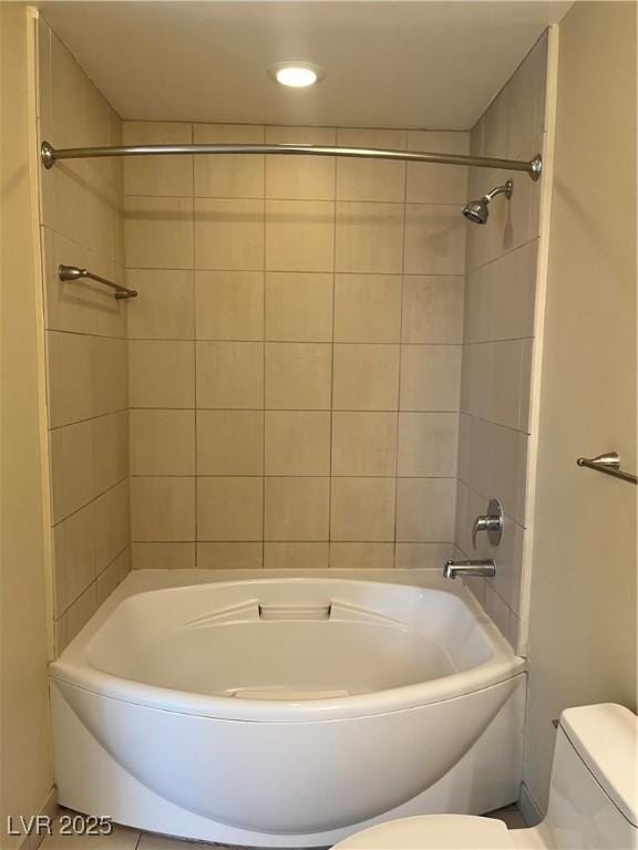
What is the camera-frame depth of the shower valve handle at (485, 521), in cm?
200.8
